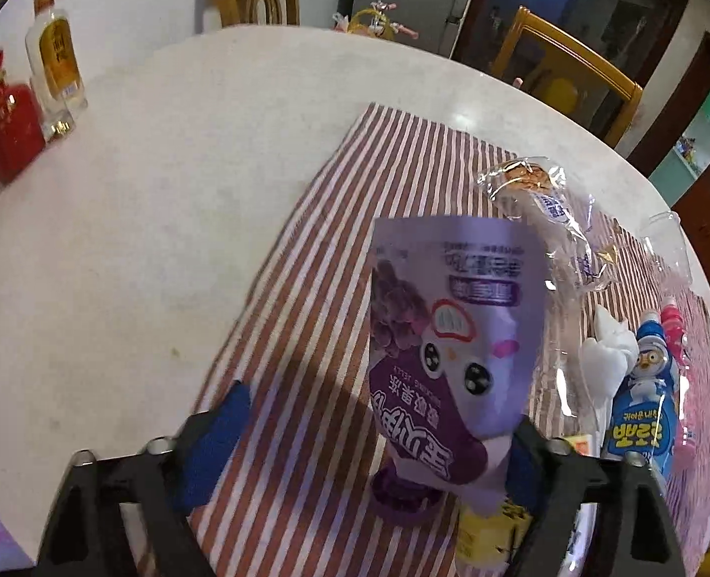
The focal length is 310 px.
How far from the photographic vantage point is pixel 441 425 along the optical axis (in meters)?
0.07

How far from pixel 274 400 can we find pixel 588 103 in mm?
921

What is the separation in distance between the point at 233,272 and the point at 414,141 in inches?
7.18

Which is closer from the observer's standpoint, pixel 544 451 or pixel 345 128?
pixel 544 451

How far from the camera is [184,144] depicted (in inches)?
7.96

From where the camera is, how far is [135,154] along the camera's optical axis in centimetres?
19.3

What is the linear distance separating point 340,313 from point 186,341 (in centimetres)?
7.6

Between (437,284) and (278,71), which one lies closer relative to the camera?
(437,284)

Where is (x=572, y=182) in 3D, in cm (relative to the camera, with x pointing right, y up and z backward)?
(24.4, 12.3, -26.9)

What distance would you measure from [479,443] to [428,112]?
30.6 cm

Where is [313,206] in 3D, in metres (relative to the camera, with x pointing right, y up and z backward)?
(-0.025, 0.049, -0.180)

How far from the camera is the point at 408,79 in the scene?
1.061ft

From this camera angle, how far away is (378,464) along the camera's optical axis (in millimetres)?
114

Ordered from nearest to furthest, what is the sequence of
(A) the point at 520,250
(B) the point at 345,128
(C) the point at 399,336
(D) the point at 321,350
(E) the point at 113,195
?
(A) the point at 520,250 → (C) the point at 399,336 → (D) the point at 321,350 → (E) the point at 113,195 → (B) the point at 345,128

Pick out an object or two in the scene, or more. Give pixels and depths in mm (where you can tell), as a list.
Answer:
- red bottle [6,116]
- clear liquor bottle [56,56]
- round white table [136,211]: 163 mm
- purple jelly pouch [455,340]: 71 mm

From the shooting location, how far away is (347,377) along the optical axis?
13.2 centimetres

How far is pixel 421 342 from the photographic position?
7.9cm

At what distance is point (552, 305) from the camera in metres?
0.17
